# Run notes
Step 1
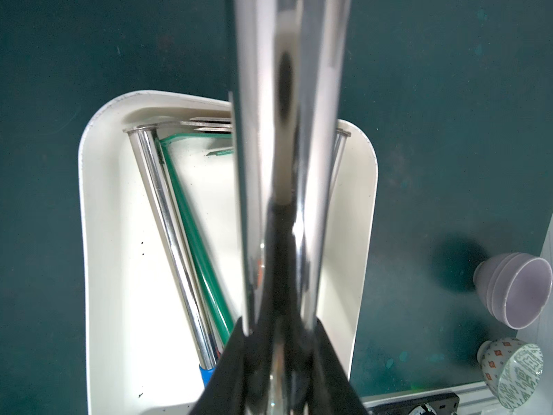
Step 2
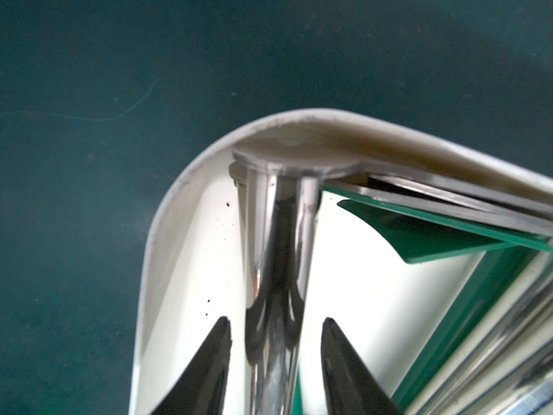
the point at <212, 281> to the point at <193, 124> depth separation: 0.031 m.
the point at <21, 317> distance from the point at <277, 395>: 0.193 m.
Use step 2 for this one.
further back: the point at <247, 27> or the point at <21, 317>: The point at <21, 317>.
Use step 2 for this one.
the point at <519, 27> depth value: 0.127 m.
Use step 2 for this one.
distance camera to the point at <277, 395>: 0.084 m.
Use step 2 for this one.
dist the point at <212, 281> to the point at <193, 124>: 0.097 m.
